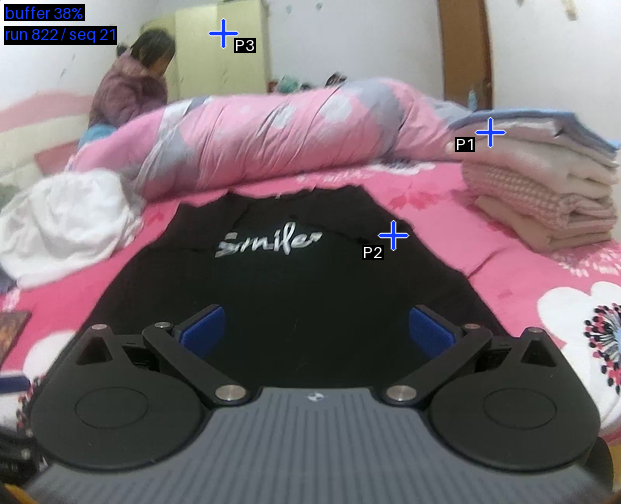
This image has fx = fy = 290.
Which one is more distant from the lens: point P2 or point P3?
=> point P3
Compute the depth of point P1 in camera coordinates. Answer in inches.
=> 15.3
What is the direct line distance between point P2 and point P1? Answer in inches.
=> 9.5
